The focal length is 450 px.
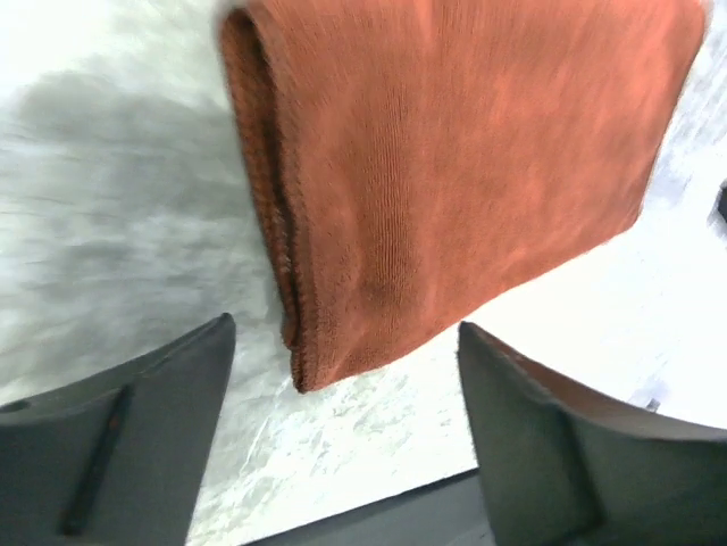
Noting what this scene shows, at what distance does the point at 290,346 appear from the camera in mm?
192

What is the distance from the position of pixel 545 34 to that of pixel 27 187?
8.37 inches

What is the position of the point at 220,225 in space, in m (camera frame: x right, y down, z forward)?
(-0.050, -0.018, 0.157)

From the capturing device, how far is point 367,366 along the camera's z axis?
0.711ft

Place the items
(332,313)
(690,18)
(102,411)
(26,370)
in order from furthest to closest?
(690,18), (332,313), (26,370), (102,411)

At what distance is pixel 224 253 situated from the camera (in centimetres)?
16.2

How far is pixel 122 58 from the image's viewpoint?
122 mm

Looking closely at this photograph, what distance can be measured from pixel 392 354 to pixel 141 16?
16.8 centimetres

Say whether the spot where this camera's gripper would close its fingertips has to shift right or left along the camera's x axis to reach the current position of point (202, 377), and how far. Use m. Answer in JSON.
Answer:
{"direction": "left", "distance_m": 0.038}

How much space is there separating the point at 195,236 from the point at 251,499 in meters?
0.143

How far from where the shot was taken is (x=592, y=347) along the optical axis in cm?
41.5

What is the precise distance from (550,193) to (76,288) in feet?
0.756

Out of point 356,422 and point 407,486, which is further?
point 407,486

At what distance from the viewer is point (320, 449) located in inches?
9.34

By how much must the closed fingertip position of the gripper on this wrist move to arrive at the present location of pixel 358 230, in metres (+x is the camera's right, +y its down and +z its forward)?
(0.005, -0.035, 0.026)

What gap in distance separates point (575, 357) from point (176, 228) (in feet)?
1.205

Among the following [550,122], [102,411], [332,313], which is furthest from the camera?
[550,122]

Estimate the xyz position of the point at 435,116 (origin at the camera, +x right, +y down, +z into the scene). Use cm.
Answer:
(3.0, -6.4, 17.9)

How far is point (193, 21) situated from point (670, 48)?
280 mm

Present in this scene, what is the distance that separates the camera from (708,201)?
452 millimetres

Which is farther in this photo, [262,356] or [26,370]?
[262,356]

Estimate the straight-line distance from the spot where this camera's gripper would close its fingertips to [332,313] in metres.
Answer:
0.033

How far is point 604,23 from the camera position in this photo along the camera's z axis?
0.725 ft

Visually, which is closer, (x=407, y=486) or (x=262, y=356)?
(x=262, y=356)

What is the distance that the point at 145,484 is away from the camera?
91 mm

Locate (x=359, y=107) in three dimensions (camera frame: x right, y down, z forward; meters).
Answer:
(-0.001, -0.057, 0.152)

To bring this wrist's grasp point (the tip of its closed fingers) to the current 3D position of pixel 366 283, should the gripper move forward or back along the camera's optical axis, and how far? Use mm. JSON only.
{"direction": "forward", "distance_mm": 40}
